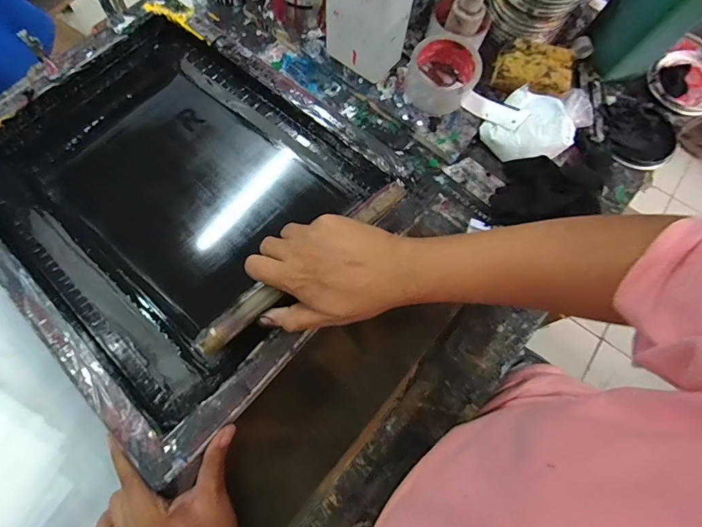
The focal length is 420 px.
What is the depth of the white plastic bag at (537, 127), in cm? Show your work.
Endpoints: (479, 127), (575, 127)
Actual span ≈ 12.7 cm
Span in the image = 575 - 479 = 96 px
Distance from the camera = focal length × actual span / span in the image = 420 × 12.7 / 96 = 55.6 cm
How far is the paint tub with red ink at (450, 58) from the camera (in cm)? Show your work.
Endpoints: (462, 39), (416, 108)
Actual span ≈ 11.0 cm
Span in the image = √((462 - 416)² + (108 - 39)²) = 83 px
Distance from the camera = focal length × actual span / span in the image = 420 × 11.0 / 83 = 55.7 cm
